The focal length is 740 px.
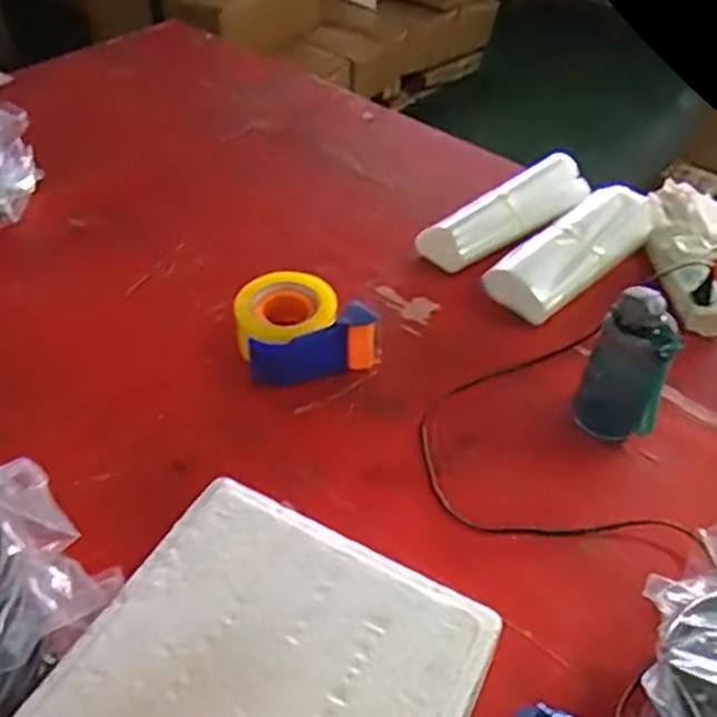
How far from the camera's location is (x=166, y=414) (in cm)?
78.0

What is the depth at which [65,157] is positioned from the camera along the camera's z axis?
3.254 ft

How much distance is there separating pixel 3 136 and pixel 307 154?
1.342ft

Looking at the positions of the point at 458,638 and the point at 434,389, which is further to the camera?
the point at 434,389

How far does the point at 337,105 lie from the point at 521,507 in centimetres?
74.7

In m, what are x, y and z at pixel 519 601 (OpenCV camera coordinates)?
(0.146, 0.220, 0.672)

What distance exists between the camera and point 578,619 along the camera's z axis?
2.128 ft

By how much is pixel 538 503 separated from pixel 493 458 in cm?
6.0

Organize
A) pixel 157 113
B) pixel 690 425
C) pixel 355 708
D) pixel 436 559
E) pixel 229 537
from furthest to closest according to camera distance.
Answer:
pixel 157 113, pixel 690 425, pixel 436 559, pixel 229 537, pixel 355 708

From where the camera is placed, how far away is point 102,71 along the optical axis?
1082 mm

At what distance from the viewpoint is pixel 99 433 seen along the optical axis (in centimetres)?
73.4

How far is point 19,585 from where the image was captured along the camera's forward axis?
0.548m

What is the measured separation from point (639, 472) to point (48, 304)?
28.55 inches

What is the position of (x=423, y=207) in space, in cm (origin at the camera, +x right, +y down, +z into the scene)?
(9.3, -21.6, 106.5)

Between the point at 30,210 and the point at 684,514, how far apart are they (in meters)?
0.871

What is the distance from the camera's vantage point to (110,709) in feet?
1.699

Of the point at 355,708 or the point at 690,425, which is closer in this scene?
the point at 355,708

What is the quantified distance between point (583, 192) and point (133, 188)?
1.990 feet

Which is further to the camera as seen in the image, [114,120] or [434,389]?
[114,120]

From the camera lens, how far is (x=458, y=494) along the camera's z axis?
27.99 inches

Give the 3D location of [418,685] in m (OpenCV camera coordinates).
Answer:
(0.044, 0.240, 0.545)

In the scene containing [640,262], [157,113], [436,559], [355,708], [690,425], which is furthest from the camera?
[157,113]

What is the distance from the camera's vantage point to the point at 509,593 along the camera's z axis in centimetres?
67.7
